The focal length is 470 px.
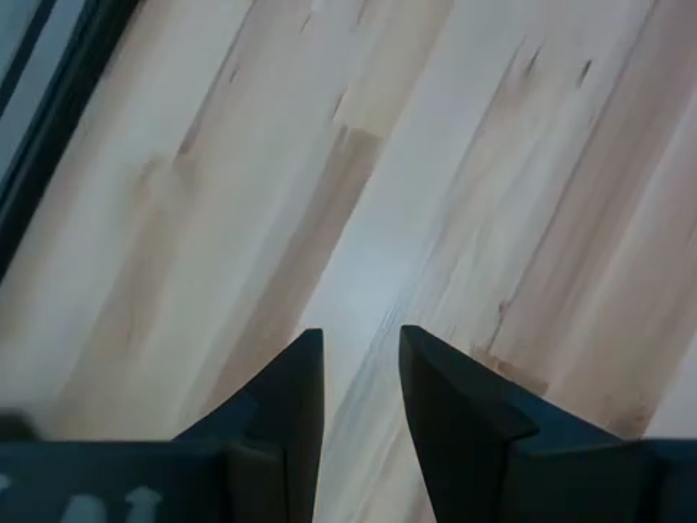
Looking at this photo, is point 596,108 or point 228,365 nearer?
point 596,108

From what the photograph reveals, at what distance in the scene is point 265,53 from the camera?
0.31 m

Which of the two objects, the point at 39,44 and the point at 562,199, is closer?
the point at 562,199

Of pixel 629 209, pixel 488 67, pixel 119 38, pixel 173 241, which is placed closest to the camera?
pixel 629 209

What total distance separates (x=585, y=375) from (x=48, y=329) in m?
0.34

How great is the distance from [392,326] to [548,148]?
124mm

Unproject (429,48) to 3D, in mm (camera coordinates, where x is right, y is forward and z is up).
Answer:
(47, 279, 124)

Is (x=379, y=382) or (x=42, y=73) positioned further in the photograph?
(x=42, y=73)

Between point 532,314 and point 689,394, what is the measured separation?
0.07 m

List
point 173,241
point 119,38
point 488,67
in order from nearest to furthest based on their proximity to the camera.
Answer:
point 488,67 → point 173,241 → point 119,38

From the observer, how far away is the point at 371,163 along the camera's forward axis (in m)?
0.28

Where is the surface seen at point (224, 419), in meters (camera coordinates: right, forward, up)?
(-0.017, 0.063, -0.022)

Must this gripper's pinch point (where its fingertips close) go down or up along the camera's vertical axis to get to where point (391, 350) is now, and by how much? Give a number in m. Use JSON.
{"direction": "down", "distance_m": 0.028}

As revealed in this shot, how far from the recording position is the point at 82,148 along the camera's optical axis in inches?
13.09

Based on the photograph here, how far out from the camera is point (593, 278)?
0.785 ft

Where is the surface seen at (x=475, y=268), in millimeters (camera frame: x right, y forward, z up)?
(66, 253, -4)

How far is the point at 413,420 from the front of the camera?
94mm

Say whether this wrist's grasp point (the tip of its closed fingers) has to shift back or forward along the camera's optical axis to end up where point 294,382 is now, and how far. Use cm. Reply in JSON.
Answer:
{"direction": "back", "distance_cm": 3.4}

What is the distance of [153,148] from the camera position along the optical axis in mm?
317

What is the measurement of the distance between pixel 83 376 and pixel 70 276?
7.1 cm

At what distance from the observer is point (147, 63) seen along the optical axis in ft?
1.08

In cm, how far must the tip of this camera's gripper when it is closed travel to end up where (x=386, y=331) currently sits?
15.2

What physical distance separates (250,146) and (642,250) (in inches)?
8.85

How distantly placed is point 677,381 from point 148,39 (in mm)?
383

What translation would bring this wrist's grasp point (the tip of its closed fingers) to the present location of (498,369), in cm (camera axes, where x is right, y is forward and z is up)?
(7.3, 13.3, -3.5)

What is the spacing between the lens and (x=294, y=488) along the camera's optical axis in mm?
63

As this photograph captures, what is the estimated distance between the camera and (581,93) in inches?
10.02
